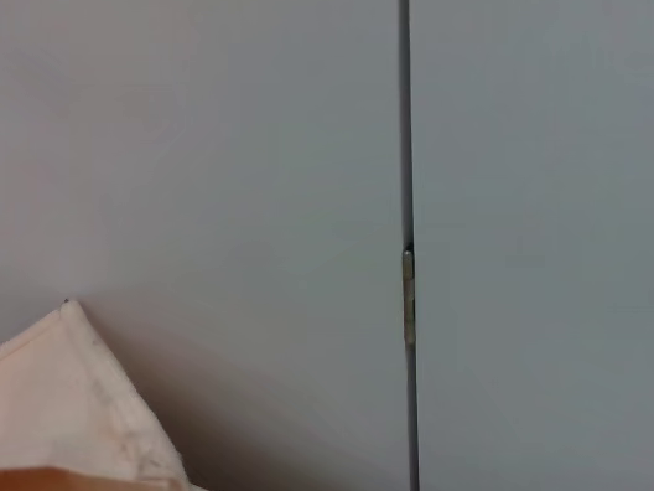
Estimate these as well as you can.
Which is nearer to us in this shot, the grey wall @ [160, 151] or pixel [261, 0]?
Pixel [261, 0] is nearer the lens.
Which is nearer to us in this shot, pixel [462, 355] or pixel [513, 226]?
Pixel [513, 226] is nearer the lens.
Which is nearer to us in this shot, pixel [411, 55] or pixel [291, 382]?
Pixel [411, 55] is nearer the lens.
